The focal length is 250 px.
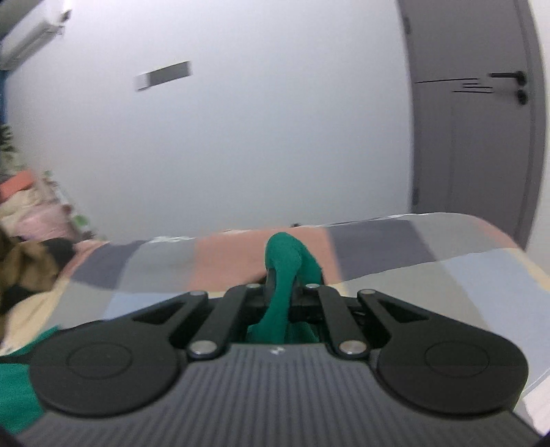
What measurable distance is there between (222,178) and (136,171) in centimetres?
55.7

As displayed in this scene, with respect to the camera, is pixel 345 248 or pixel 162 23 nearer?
pixel 345 248

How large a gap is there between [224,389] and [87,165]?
72.59 inches

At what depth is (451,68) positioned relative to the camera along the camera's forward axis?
781 millimetres

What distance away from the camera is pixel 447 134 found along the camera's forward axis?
3.126 ft

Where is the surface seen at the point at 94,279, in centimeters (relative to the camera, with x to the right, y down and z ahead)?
(-38.8, 13.7, 41.9)

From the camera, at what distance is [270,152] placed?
4.499 feet

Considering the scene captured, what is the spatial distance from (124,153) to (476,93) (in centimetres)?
184.9

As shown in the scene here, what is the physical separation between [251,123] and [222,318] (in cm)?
134.8

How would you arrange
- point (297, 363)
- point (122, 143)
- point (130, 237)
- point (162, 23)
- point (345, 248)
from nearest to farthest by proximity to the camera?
point (297, 363) < point (345, 248) < point (162, 23) < point (122, 143) < point (130, 237)

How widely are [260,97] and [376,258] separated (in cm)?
114.7

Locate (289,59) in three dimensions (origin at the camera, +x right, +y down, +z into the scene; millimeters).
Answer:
(64, -829, 1166)

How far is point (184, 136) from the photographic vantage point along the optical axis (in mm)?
1318

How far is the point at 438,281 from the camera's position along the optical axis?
30.1 cm

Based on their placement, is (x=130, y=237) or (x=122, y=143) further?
(x=130, y=237)

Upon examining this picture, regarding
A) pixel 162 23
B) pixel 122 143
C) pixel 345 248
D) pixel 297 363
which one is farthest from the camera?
pixel 122 143

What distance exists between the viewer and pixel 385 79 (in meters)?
1.192

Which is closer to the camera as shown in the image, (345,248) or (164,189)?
(345,248)

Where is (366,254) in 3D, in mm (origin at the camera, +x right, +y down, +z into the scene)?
(143, 63, 386)

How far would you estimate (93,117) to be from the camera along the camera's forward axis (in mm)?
1212

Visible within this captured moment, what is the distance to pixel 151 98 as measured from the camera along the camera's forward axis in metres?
1.216

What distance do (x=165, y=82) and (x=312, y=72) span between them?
823mm

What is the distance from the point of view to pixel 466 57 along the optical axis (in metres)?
0.653
